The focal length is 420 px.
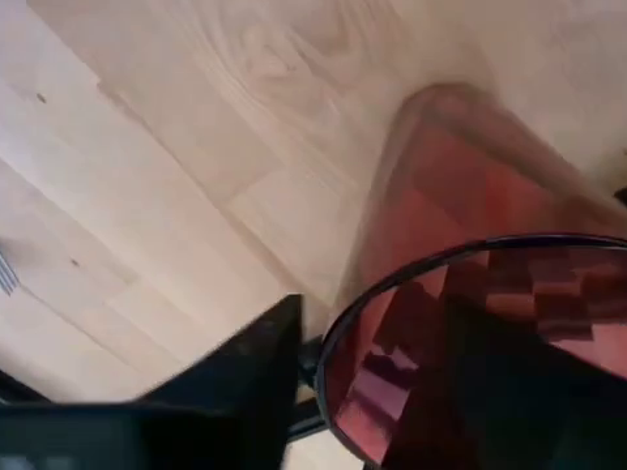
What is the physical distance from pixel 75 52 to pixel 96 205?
92 millimetres

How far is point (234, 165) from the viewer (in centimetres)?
24.5

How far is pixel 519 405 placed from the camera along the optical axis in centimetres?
6.7

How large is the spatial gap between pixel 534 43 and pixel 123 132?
0.217m

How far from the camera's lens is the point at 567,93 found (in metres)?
0.193

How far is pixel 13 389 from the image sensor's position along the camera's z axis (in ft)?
1.307

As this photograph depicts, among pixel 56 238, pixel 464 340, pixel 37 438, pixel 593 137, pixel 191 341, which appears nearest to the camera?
pixel 37 438

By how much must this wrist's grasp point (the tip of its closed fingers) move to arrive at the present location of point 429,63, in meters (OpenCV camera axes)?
(0.037, -0.102, 0.089)

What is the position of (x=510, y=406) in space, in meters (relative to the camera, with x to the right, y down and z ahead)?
(0.034, 0.030, 0.070)

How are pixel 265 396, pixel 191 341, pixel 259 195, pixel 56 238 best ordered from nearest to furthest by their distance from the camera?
1. pixel 265 396
2. pixel 259 195
3. pixel 56 238
4. pixel 191 341

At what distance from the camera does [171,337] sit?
33.5 cm

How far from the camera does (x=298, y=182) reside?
0.244 metres

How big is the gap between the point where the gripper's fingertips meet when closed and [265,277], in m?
0.186

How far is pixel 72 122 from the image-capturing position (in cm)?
24.6

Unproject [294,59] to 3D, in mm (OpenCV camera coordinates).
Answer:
(-9, -85, 207)

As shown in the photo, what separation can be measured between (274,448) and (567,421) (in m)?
0.045

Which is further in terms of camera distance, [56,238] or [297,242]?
[56,238]

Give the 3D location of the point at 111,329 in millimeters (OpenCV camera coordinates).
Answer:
(-158, 74, 341)

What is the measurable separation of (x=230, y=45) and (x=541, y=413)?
0.204 meters

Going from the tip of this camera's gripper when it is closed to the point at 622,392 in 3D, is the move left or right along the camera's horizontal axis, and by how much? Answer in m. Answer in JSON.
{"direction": "right", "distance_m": 0.025}

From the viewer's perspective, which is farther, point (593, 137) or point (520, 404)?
point (593, 137)

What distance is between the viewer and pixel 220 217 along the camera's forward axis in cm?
26.6

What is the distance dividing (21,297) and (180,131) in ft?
0.681

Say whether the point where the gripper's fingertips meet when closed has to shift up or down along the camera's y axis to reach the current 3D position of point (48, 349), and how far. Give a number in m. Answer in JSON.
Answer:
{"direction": "down", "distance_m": 0.076}

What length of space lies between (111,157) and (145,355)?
176mm

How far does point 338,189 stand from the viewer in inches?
9.53

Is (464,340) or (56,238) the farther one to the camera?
(56,238)
